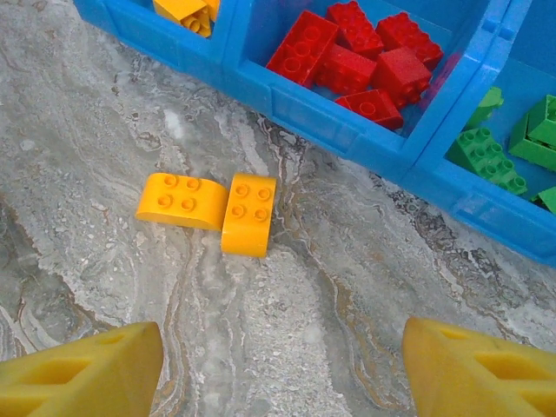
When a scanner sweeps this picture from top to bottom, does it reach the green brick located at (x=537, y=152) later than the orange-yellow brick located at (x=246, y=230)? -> no
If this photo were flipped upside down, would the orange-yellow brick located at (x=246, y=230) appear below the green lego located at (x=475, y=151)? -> no
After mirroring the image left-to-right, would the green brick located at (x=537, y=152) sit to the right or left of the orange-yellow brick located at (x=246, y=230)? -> left
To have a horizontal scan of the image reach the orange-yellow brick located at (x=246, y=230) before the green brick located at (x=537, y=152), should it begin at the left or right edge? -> left
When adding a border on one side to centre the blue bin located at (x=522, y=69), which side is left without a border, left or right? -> left
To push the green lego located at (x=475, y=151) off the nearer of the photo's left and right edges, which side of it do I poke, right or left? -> left
